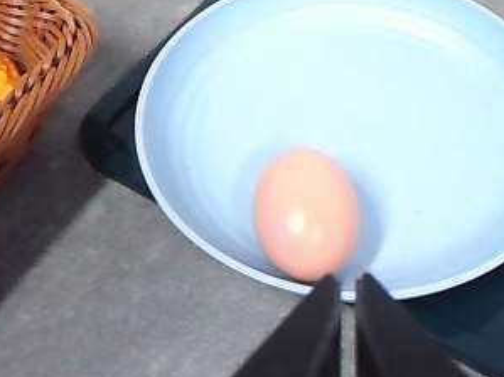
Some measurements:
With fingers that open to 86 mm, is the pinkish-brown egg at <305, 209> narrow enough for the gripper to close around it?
yes
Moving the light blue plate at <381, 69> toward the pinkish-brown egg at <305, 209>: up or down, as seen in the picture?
down
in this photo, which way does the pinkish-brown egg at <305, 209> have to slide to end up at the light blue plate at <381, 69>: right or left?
right
